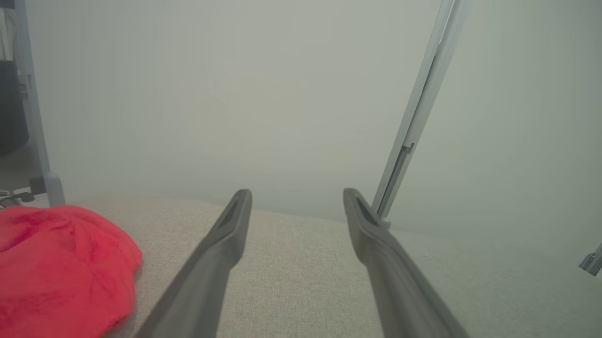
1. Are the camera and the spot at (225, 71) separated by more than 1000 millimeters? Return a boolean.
False
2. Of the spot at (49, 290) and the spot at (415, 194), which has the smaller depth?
spot at (49, 290)
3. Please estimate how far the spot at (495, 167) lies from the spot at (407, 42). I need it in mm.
476
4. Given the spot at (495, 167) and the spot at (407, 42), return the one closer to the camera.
spot at (407, 42)
